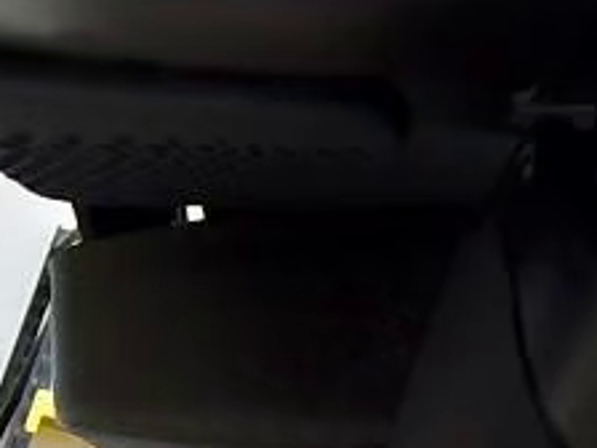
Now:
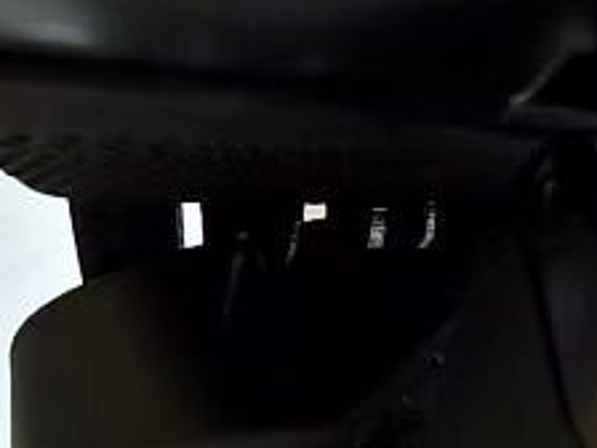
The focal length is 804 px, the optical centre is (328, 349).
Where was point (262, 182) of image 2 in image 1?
on the gripper
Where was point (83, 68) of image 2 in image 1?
on the gripper
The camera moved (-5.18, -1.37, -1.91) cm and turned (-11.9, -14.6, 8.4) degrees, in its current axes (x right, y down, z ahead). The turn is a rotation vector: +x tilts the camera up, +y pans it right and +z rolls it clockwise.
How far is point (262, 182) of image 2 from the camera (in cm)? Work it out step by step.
Same point in image 1: it moves with the camera, so can't triangulate
Estimated depth ≈ 8.6 cm
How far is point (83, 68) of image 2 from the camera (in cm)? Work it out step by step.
Same point in image 1: it moves with the camera, so can't triangulate
Estimated depth ≈ 6.2 cm
